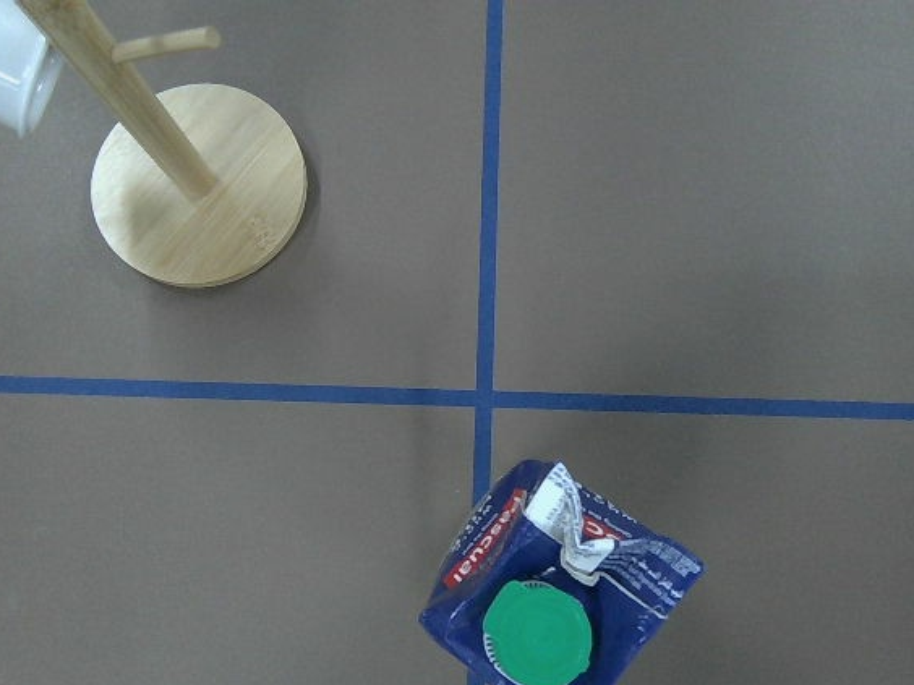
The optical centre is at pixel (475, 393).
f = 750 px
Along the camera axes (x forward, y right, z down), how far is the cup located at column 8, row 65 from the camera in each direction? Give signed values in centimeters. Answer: 31.1, -19.4, -13.6
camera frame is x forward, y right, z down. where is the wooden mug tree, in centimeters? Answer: 42.2, -15.4, -12.3
